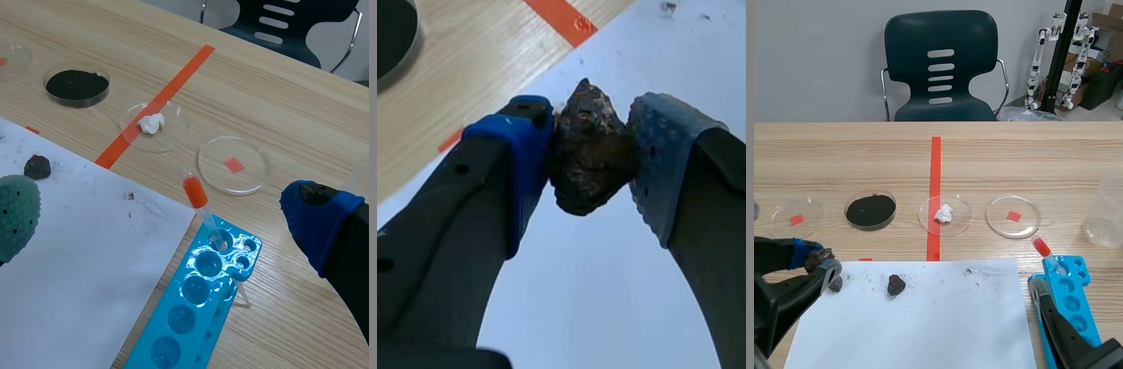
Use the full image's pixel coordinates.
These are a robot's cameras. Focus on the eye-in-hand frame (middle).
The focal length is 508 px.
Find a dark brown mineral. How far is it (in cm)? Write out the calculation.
Pixel: (589, 165)
Opposite edges: (559, 114), (613, 196)
Size in the image = sqrt((613 - 559)**2 + (196 - 114)**2) = 98 px
Actual size ~ 2.8 cm
Distance from the camera = focal length * actual size / size in the image = 508 * 2.8 / 98 = 14.5 cm
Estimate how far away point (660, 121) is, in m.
0.129
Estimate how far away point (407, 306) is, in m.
0.070
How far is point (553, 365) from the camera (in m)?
0.237
